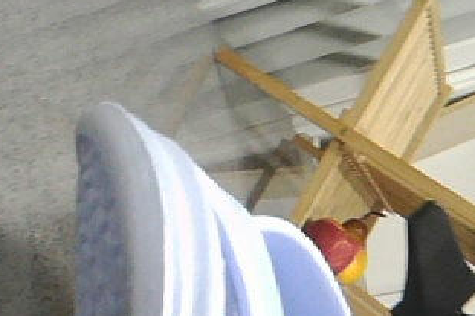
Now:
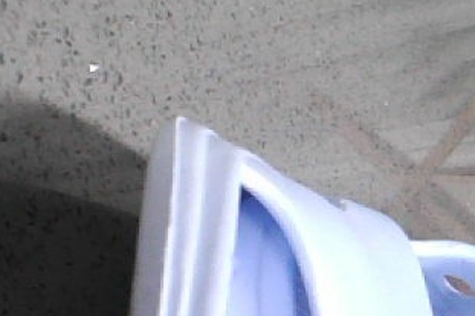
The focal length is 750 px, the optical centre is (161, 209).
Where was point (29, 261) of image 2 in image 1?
out of view
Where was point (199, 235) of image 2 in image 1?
moved
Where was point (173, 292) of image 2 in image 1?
moved
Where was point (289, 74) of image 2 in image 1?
out of view
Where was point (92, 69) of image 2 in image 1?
out of view
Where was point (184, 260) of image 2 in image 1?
moved
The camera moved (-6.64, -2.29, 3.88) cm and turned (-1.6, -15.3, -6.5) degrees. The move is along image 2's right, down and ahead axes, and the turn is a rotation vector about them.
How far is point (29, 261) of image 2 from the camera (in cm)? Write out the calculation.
In image 1: out of view, so can't triangulate
Depth ~ 18.9 cm
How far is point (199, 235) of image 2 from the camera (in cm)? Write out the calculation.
In image 1: it moved, so can't triangulate
Depth ~ 10.4 cm
